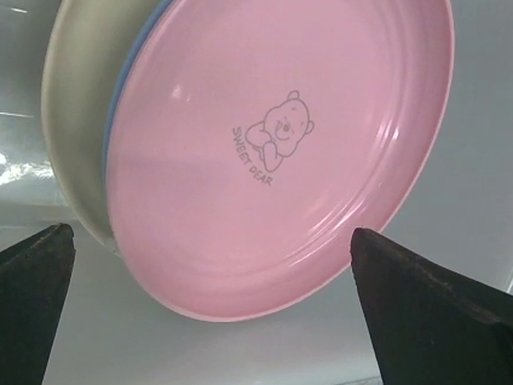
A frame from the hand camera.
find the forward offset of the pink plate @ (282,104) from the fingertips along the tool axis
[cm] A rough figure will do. Around 9 centimeters
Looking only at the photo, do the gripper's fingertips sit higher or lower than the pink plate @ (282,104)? Lower
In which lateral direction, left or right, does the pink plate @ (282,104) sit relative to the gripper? Right
